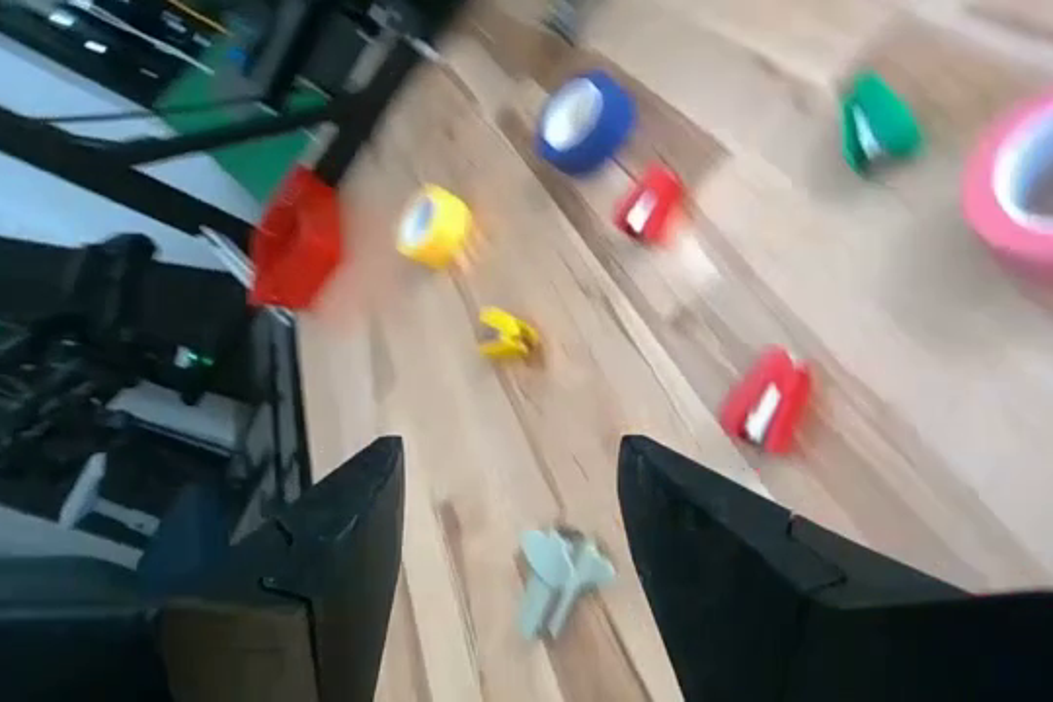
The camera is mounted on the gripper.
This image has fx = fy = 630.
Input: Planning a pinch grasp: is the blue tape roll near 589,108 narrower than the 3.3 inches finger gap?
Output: Yes
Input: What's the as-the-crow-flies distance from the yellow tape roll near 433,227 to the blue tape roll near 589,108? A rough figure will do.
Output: 6 inches
